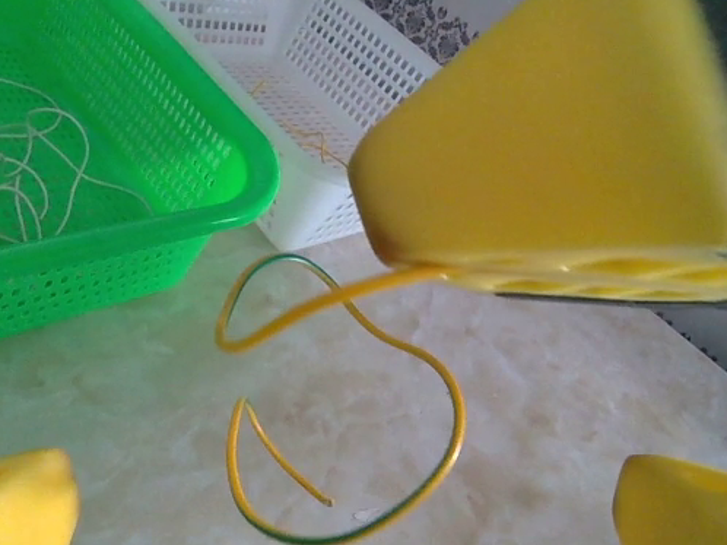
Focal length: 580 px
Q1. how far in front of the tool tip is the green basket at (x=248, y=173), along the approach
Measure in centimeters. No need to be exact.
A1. Approx. 26 centimeters.

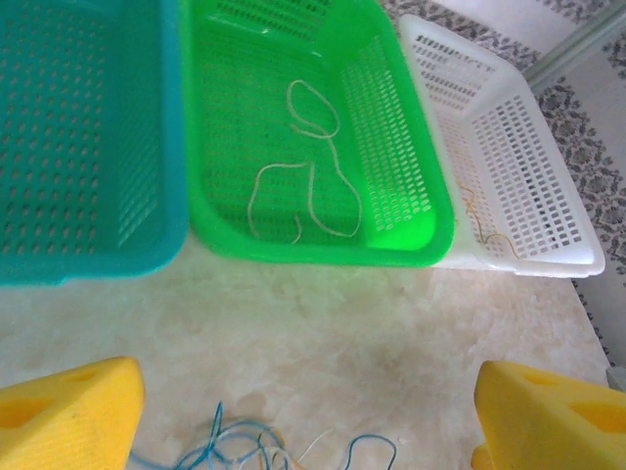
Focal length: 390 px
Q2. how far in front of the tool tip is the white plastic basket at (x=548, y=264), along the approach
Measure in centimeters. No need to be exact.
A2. Approx. 29 centimeters.

